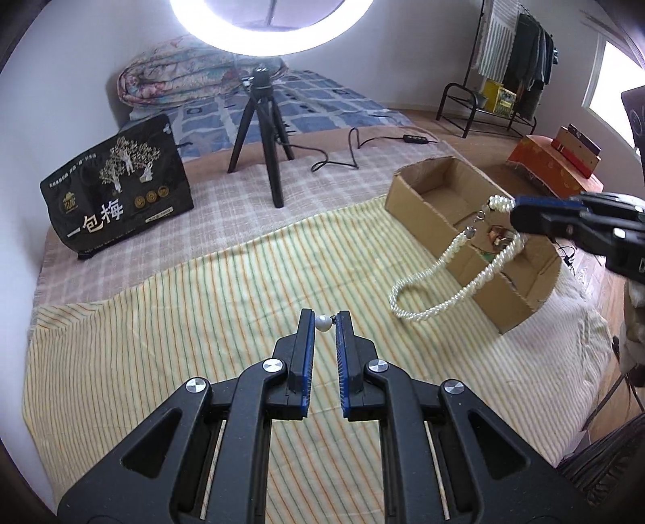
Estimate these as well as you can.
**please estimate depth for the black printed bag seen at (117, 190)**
The depth is 24.7 cm.

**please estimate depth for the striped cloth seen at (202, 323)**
The depth is 22.7 cm.

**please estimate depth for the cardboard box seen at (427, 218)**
The depth is 28.1 cm.

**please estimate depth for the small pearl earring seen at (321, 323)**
The depth is 12.2 cm.

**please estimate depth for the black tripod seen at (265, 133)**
The depth is 30.8 cm.

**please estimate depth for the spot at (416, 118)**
The depth is 161.0 cm.

